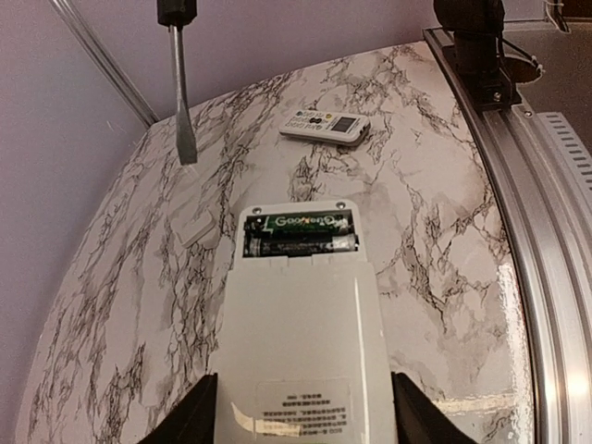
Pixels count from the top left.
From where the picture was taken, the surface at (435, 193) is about 0.29 meters away.
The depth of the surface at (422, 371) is 0.20 meters.
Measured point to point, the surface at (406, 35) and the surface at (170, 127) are 0.56 meters apart.
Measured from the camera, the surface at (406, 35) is 0.53 meters away.
